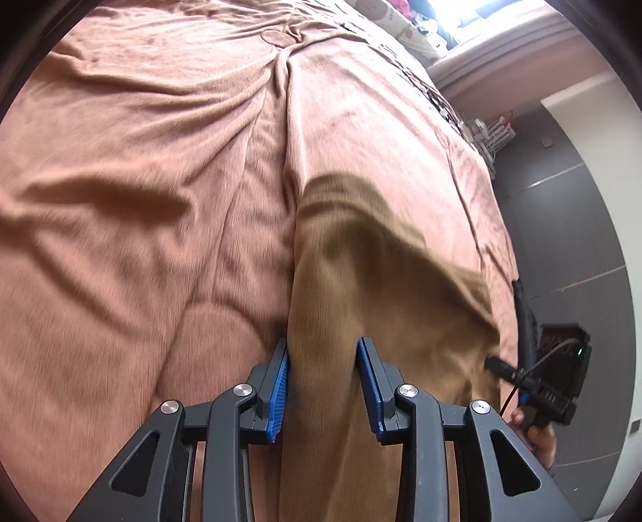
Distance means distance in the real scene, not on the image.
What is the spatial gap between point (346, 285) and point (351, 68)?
1.195 feet

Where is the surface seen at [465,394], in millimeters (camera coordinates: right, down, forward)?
(128, 103, 178)

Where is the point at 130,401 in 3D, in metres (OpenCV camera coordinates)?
(-0.073, 0.047, 0.065)

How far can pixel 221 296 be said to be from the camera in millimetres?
102

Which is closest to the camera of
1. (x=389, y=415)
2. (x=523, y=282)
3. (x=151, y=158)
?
(x=389, y=415)

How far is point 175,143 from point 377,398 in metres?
0.150

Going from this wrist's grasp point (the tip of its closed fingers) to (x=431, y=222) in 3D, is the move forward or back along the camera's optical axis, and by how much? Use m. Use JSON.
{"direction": "forward", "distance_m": 0.117}

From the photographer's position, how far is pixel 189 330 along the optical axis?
0.089m

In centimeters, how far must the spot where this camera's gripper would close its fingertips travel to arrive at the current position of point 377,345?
3.2

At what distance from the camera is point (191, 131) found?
0.109m

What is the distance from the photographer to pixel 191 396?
0.082 m

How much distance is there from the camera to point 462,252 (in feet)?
0.924

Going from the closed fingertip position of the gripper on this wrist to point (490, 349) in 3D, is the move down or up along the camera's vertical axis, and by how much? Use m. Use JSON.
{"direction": "down", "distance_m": 0.040}

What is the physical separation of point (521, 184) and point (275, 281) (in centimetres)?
182.1

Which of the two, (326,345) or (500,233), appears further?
(500,233)

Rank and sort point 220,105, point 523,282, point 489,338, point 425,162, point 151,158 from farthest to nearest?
point 523,282 > point 425,162 > point 489,338 > point 220,105 > point 151,158

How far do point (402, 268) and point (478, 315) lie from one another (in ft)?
0.362

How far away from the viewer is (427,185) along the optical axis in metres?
0.281

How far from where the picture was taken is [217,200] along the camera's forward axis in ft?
0.365

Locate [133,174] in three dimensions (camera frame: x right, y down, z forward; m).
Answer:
(-0.087, -0.048, 0.082)

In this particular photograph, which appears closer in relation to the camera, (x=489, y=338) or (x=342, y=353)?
(x=342, y=353)

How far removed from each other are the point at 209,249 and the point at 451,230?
0.283 meters

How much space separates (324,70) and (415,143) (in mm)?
173

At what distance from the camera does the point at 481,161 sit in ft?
1.788

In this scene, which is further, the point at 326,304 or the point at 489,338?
the point at 489,338

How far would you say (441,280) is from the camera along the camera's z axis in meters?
0.161

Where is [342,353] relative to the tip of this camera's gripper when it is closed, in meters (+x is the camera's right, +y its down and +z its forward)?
(0.009, -0.003, -0.029)
